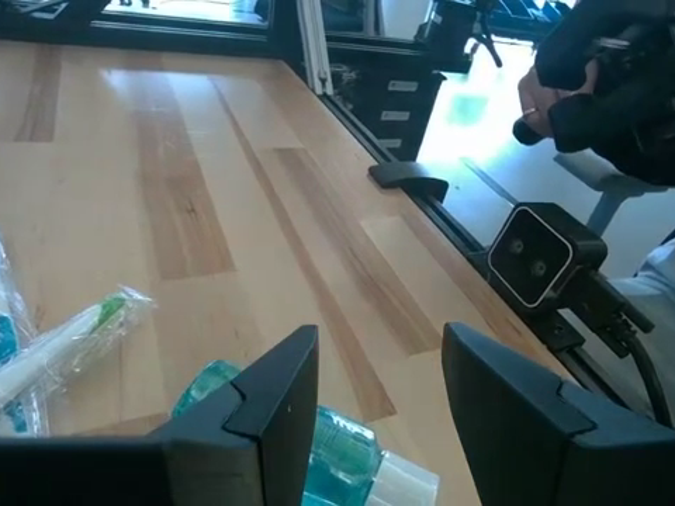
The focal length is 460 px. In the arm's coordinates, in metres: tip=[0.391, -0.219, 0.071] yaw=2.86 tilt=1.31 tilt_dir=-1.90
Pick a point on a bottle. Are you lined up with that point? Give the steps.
Bottle: pixel (359, 475)
Where the gripper would land if lowered vertically: (342, 467)
Error right in the picture ~ 0.006 m
Error up in the picture ~ -0.001 m
Picture right, in the arm's axes = (cos(yaw), sin(yaw)) = (cos(2.86), sin(2.86)) = (-0.961, 0.278)
Picture up, in the arm's axes = (-sin(yaw), cos(yaw)) = (-0.278, -0.961)
Move = error right * picture right + error up * picture up = 0.006 * (-0.961, 0.278) + (-0.001) * (-0.278, -0.961) = (-0.005, 0.003) m
Target = tip + move = (0.391, -0.219) + (-0.005, 0.003) = (0.386, -0.216) m
Length of the move = sqrt((-0.005)**2 + 0.003**2) = 0.006 m
Lined up (within 0.02 m)? 0.006 < 0.02, so yes
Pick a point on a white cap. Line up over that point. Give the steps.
White cap: pixel (405, 484)
Where the gripper would land if lowered vertically: (342, 467)
Error right in the picture ~ 0.021 m
Error up in the picture ~ -0.002 m
Picture right, in the arm's axes = (cos(yaw), sin(yaw)) = (cos(2.86), sin(2.86)) = (-0.961, 0.278)
Picture up, in the arm's axes = (-sin(yaw), cos(yaw)) = (-0.278, -0.961)
Move = error right * picture right + error up * picture up = 0.021 * (-0.961, 0.278) + (-0.002) * (-0.278, -0.961) = (-0.020, 0.008) m
Target = tip + move = (0.391, -0.219) + (-0.020, 0.008) = (0.371, -0.211) m
Length of the move = sqrt((-0.020)**2 + 0.008**2) = 0.022 m
Lined up before the move (within 0.02 m)? 0.022 >= 0.02, so no
